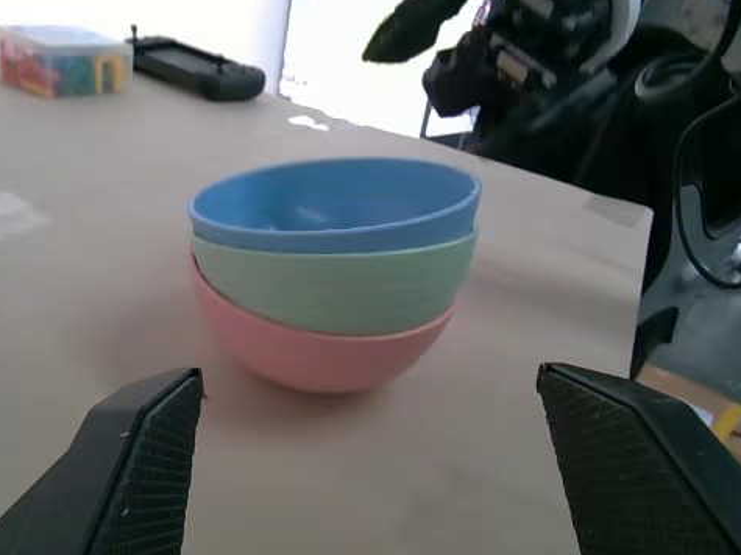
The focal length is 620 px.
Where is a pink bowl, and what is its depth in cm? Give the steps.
Position in the image: (304, 360)
Opposite edges: (207, 316), (418, 357)
Apparent span = √((418 − 207)² + (357 − 316)²) = 215 px
Real span ≈ 9.6 cm
Depth = focal length × real span / apparent span = 620 × 9.6 / 215 = 27.7 cm
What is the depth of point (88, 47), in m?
0.683
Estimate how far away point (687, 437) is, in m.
0.071
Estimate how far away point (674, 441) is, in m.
0.070
